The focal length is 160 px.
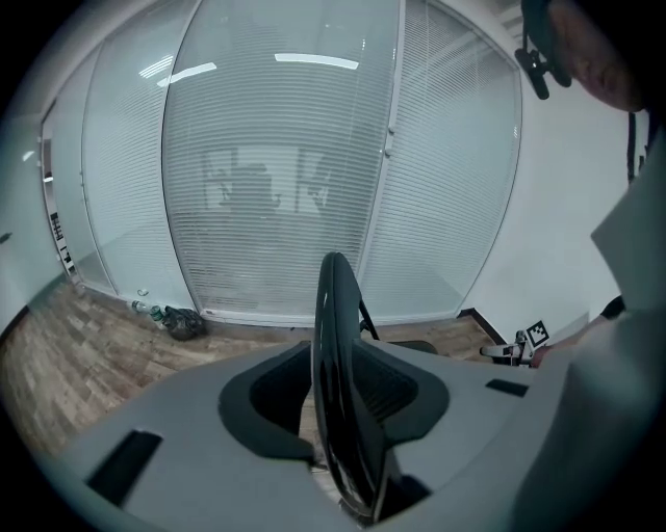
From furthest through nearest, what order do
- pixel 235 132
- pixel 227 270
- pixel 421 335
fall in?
1. pixel 421 335
2. pixel 227 270
3. pixel 235 132

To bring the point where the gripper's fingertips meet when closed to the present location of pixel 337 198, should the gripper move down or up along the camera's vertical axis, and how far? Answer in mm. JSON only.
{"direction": "up", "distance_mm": 366}

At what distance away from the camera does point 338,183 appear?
0.667 metres

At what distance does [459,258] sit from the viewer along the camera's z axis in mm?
975

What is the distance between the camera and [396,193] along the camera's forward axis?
0.716 metres

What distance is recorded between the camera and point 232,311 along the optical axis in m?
0.951

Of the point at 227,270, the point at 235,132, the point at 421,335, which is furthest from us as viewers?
the point at 421,335

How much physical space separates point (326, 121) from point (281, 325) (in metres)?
1.205

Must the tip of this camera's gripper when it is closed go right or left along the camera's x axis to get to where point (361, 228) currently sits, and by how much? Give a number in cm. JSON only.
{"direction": "right", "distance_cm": 13.3}

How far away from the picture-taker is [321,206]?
2.325 feet

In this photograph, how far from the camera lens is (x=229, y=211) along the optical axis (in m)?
0.653

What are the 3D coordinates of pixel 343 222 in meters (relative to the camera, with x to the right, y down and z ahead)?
(0.048, -0.213, 0.761)

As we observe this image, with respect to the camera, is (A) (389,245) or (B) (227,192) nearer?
(B) (227,192)

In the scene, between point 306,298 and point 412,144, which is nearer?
point 412,144

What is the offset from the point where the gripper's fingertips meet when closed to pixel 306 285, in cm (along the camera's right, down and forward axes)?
(-17.1, 6.2, 80.3)

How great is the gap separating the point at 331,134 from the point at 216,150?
515 millimetres

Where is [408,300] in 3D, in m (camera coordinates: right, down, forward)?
(0.557, 0.264, 1.100)

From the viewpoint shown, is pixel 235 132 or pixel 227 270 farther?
pixel 227 270

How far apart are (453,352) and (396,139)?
1457 mm

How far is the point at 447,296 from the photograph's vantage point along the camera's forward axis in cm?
116.2

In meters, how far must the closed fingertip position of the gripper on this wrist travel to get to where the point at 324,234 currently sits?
0.703

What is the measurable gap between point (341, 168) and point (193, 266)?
38.83 inches

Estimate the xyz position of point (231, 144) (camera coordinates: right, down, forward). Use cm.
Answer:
(-44.8, -53.0, 51.3)

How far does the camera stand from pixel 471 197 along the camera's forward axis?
75.8 cm

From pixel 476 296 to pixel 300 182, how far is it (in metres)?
1.811

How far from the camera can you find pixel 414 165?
2.138 ft

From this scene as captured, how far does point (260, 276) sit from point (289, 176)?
55.9 cm
